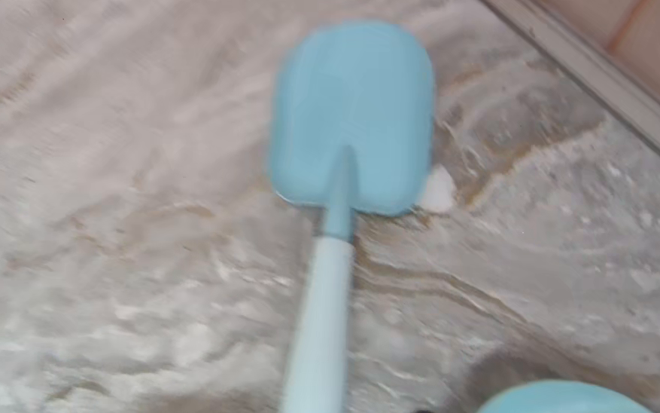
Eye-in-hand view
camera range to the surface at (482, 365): 9.4 in
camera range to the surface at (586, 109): 10.0 in
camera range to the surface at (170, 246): 10.7 in
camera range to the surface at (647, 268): 9.4 in
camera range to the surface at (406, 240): 10.0 in
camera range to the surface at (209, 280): 10.4 in
